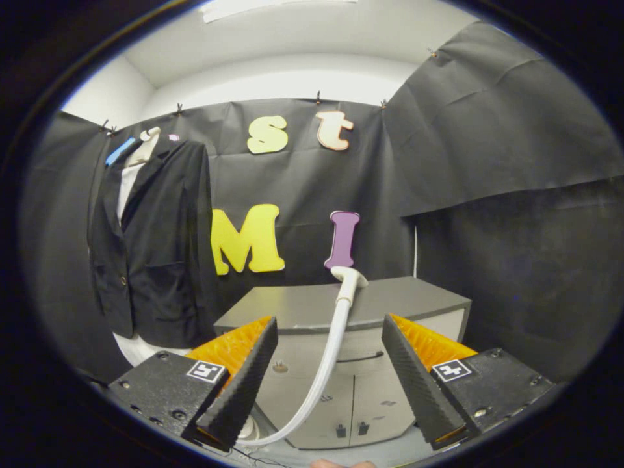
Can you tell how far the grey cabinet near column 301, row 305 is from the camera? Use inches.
I'd say 17.4 in.
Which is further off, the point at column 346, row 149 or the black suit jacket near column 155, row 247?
It would be the point at column 346, row 149.
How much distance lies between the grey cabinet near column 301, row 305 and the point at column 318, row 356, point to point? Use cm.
About 14.6 cm, straight-line.
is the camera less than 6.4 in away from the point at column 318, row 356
no
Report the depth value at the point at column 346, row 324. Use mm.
It's 331 mm away.
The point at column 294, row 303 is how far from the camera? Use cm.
I'd estimate 45.5 cm.
